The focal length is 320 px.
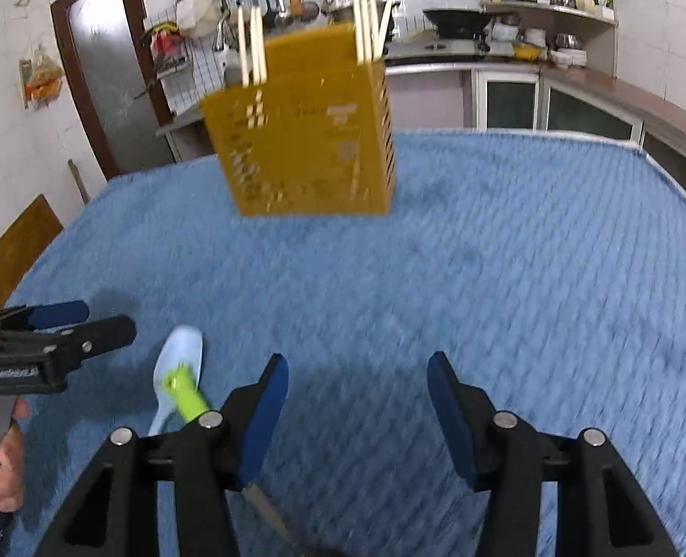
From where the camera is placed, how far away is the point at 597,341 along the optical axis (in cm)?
13.9

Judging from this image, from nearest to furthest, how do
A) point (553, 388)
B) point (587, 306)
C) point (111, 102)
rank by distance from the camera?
point (553, 388) → point (587, 306) → point (111, 102)

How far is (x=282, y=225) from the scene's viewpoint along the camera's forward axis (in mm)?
280

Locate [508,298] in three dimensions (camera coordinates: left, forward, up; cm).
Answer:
(-10.1, 17.7, -1.3)

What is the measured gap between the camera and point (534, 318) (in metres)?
0.16

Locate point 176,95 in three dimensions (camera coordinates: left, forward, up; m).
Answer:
(0.912, 1.347, 0.982)

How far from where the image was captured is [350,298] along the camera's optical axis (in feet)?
0.66

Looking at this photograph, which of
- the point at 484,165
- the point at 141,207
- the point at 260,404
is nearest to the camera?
the point at 260,404

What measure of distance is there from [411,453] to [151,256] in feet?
0.99

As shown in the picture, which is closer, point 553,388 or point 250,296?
point 553,388

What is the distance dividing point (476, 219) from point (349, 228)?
104 millimetres

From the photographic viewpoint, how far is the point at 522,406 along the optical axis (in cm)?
12.9

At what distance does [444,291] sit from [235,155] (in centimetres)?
20.9

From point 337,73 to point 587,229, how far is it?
234 mm

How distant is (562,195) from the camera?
9.63 inches

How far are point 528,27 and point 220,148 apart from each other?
74.10 inches

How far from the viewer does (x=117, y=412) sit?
0.16 metres

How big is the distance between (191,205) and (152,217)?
2.63 inches

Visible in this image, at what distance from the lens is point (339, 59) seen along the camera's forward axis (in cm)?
24.3

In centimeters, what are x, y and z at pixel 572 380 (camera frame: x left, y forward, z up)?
(-12.0, 12.9, -5.4)

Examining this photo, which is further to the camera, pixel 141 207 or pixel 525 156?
pixel 141 207

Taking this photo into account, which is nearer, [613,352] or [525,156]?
[613,352]

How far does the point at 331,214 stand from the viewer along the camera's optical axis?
27.9 cm
